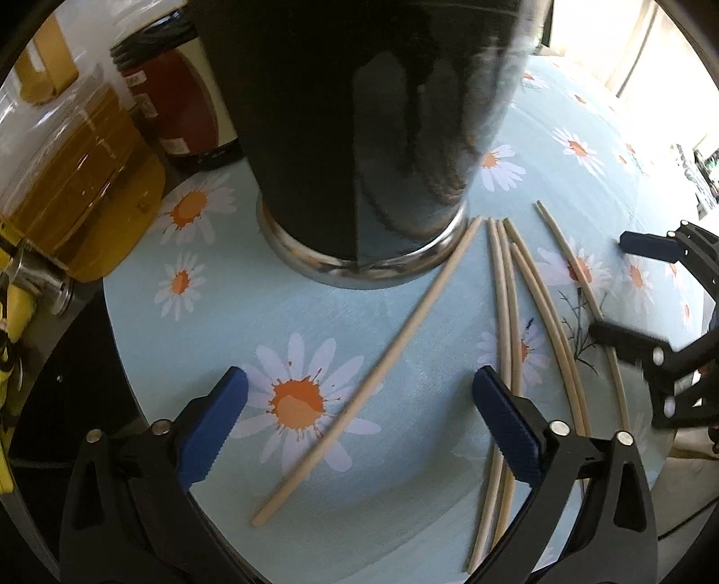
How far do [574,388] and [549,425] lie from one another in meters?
0.07

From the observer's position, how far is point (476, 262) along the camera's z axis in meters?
0.13

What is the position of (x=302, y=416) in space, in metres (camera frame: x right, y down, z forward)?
(-0.024, 0.053, 0.109)

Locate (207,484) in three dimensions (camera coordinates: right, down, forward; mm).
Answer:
(-71, 91, 93)

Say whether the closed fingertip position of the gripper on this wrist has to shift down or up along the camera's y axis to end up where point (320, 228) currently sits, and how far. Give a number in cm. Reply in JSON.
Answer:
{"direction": "up", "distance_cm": 5.9}

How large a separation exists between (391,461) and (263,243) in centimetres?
12.2

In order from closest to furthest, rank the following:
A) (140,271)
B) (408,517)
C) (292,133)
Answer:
(292,133)
(408,517)
(140,271)

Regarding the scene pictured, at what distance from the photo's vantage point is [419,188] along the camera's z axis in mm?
80

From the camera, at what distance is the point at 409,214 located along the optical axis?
0.306 ft

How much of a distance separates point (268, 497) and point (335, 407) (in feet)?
0.18

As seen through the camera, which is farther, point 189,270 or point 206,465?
point 189,270

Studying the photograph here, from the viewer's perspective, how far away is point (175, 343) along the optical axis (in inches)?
4.65

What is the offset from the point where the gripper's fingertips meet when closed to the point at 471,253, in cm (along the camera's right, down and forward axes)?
(5.9, -5.5, 0.5)

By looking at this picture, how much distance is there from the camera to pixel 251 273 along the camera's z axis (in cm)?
13.2

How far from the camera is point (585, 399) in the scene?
0.347 feet

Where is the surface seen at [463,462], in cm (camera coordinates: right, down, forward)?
(4.7, 7.6, 10.0)

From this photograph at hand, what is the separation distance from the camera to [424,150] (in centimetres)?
6.4

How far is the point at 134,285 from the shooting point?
0.13 m

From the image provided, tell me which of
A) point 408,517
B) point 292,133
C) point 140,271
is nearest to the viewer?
point 292,133

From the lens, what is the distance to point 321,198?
0.08 meters

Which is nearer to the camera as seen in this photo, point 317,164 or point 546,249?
point 317,164

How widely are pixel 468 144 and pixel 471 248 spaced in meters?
0.08

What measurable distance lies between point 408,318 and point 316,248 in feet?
0.17

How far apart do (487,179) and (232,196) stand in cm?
16.1

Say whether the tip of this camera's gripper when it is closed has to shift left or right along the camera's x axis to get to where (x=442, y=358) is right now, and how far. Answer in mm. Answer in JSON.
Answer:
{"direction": "right", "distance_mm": 38}

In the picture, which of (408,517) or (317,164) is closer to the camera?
(317,164)

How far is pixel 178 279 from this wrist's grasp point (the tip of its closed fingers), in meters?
0.11
